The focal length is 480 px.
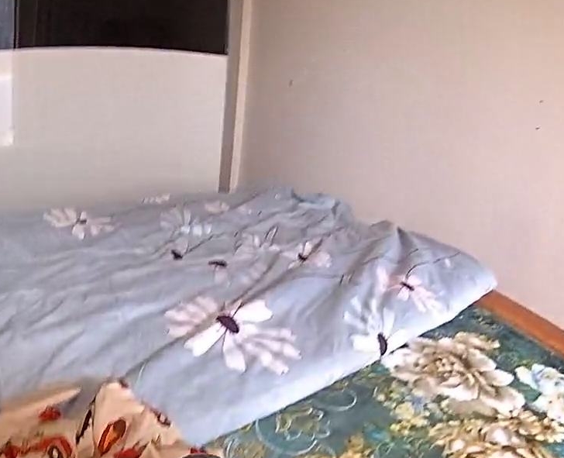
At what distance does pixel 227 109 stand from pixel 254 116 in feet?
0.710

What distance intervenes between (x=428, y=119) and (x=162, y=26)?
140.6 centimetres

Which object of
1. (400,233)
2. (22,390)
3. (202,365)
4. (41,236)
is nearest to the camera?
(22,390)

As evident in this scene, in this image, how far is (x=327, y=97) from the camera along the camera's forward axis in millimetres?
2890

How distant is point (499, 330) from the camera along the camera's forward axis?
1028 mm

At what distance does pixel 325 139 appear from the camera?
9.624 feet

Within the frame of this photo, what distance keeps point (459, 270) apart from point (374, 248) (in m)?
0.224

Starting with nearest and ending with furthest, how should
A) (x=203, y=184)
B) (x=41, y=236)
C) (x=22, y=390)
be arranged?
(x=22, y=390)
(x=41, y=236)
(x=203, y=184)

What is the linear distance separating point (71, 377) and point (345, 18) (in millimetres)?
2686

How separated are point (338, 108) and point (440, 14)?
2.890 feet

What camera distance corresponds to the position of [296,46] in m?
3.019

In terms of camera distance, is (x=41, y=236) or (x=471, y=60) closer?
(x=41, y=236)

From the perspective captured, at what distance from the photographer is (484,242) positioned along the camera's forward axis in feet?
7.266

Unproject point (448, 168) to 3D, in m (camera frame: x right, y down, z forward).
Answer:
(0.853, -0.341, 2.337)

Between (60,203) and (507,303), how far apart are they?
1449 millimetres

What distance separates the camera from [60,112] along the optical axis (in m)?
1.465

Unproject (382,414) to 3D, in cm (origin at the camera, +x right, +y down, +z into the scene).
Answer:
(16.0, 26.6, 67.1)

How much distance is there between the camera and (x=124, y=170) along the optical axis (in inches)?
66.25

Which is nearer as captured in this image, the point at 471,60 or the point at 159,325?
the point at 159,325

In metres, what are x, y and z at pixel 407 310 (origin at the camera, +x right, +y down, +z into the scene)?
(0.253, 0.148, 0.920)

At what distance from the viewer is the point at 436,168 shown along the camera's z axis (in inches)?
94.33

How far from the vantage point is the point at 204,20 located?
1.734 m

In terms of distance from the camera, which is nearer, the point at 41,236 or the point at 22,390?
the point at 22,390
